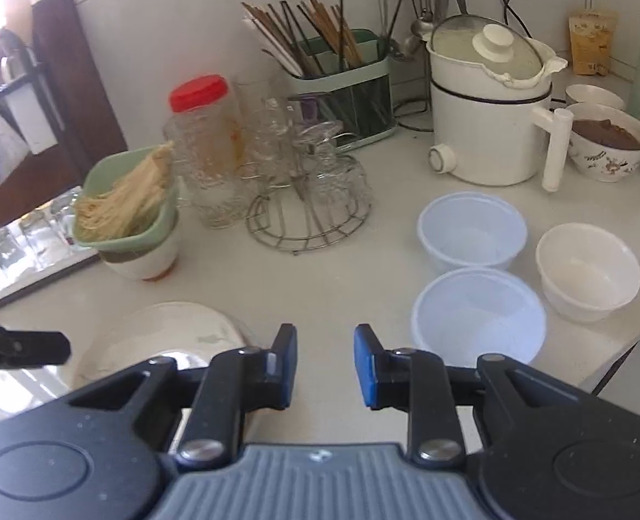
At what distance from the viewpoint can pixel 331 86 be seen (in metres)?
0.548

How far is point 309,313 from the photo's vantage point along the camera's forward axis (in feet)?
1.370

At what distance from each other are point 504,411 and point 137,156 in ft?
1.640

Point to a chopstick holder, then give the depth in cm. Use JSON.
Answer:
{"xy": [344, 79], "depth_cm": 54.7}

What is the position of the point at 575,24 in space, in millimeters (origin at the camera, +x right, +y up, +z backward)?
(599, 539, -684)

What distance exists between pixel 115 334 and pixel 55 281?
24.1cm

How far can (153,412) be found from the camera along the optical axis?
0.238 ft

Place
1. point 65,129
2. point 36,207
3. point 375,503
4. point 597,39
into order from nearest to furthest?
1. point 375,503
2. point 65,129
3. point 36,207
4. point 597,39

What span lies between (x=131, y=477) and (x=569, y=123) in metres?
0.497

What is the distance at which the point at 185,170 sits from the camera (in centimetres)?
48.8

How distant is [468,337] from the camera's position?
0.357 meters

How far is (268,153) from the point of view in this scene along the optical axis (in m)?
0.503

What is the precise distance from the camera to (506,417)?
2.59 inches

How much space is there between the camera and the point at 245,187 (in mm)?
546

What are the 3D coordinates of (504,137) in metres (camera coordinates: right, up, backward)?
(0.230, 0.151, -0.450)

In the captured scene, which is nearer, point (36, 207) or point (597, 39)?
point (36, 207)

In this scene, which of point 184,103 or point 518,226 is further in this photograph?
point 184,103

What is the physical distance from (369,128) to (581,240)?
1.241ft

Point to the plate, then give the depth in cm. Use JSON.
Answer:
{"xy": [163, 330], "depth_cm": 39.4}
